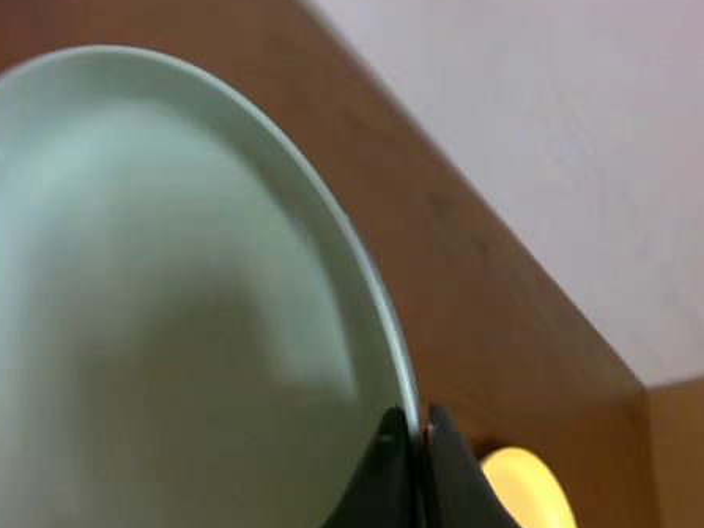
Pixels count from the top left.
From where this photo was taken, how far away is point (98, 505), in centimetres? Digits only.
14.1
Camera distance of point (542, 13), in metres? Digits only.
0.514
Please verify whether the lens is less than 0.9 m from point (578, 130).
Yep
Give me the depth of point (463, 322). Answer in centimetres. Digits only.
54.6
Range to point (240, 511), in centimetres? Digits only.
12.4
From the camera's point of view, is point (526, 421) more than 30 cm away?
Yep
